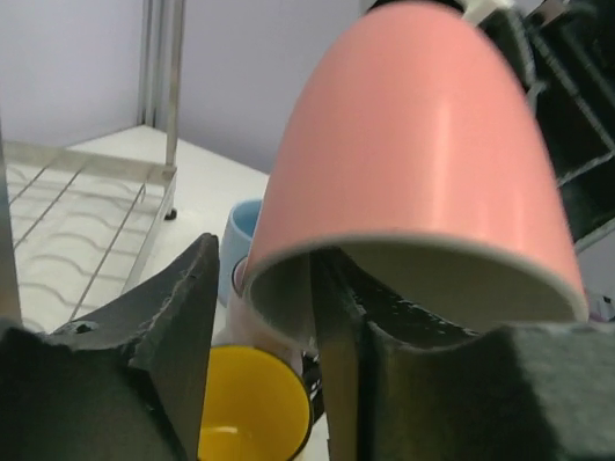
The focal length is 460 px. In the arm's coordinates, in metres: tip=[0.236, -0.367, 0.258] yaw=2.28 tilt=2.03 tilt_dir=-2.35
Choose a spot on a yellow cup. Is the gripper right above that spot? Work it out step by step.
Yellow cup: at (257, 414)
Where the gripper would land: (267, 242)
Gap right in the picture: about 0.025 m, ignoring height (the point only appears left of the landing spot because of the viewpoint)
Gap up in the picture: about 0.092 m, ignoring height (the point only appears below the landing spot because of the viewpoint)
Picture right, in the arm's axes = (cos(yaw), sin(yaw)) = (cos(2.28), sin(2.28)) = (-0.651, 0.759)
Picture up, in the arm's axes = (-sin(yaw), cos(yaw)) = (-0.759, -0.651)
Move = gap right * picture right + gap up * picture up = 0.025 * (-0.651, 0.759) + 0.092 * (-0.759, -0.651) = (-0.086, -0.041) m
New position = tip + move = (0.236, -0.367) + (-0.086, -0.041) = (0.150, -0.408) m
Length of the move = sqrt((-0.086)^2 + (-0.041)^2) = 0.095 m
Lined up (within 0.02 m)? 0.095 >= 0.02, so no
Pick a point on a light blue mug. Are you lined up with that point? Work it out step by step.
Light blue mug: at (244, 214)
Where the gripper would land: (267, 242)
Gap right in the picture: about -0.003 m
Gap up in the picture: about 0.288 m
Picture right, in the arm's axes = (cos(yaw), sin(yaw)) = (cos(2.28), sin(2.28)) = (-0.651, 0.759)
Picture up, in the arm's axes = (-sin(yaw), cos(yaw)) = (-0.759, -0.651)
Move = gap right * picture right + gap up * picture up = -0.003 * (-0.651, 0.759) + 0.288 * (-0.759, -0.651) = (-0.217, -0.190) m
New position = tip + move = (0.236, -0.367) + (-0.217, -0.190) = (0.019, -0.557) m
Length of the move = sqrt((-0.217)^2 + (-0.190)^2) = 0.288 m
Lined up (within 0.02 m)? 0.288 >= 0.02, so no
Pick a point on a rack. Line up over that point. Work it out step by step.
Rack: at (46, 229)
Where the gripper would land: (267, 242)
Gap right in the picture: about -0.192 m
Gap up in the picture: about 0.256 m
Picture right, in the arm's axes = (cos(yaw), sin(yaw)) = (cos(2.28), sin(2.28)) = (-0.651, 0.759)
Picture up, in the arm's axes = (-sin(yaw), cos(yaw)) = (-0.759, -0.651)
Move = gap right * picture right + gap up * picture up = -0.192 * (-0.651, 0.759) + 0.256 * (-0.759, -0.651) = (-0.069, -0.312) m
New position = tip + move = (0.236, -0.367) + (-0.069, -0.312) = (0.167, -0.679) m
Length of the move = sqrt((-0.069)^2 + (-0.312)^2) = 0.320 m
Lined up before the move (within 0.02 m)? 0.320 >= 0.02, so no
